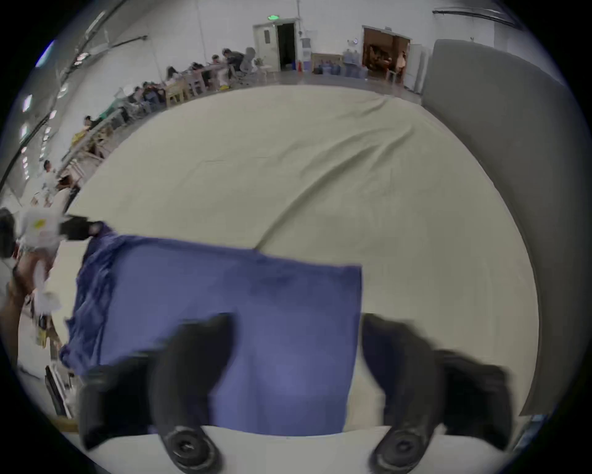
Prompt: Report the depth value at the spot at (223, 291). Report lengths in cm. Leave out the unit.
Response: 18.9

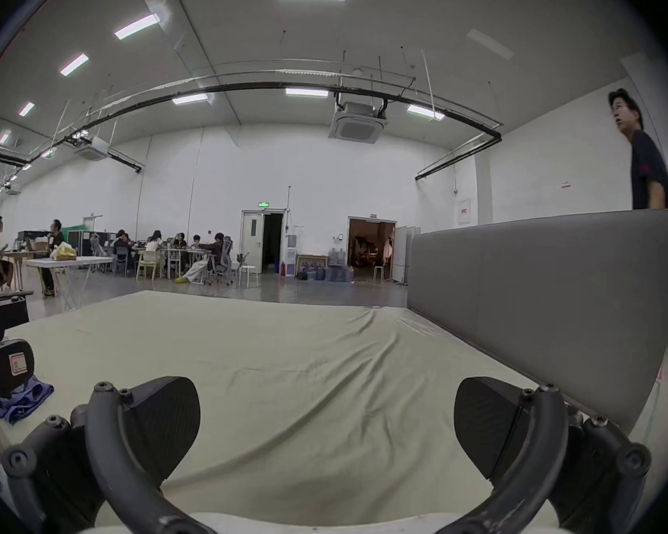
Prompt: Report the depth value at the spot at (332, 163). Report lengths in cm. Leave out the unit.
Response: 705.0

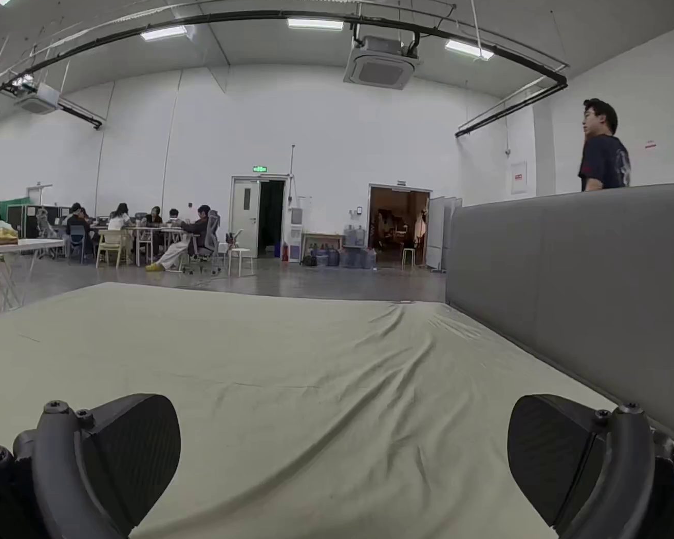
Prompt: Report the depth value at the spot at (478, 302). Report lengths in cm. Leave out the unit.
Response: 113.9

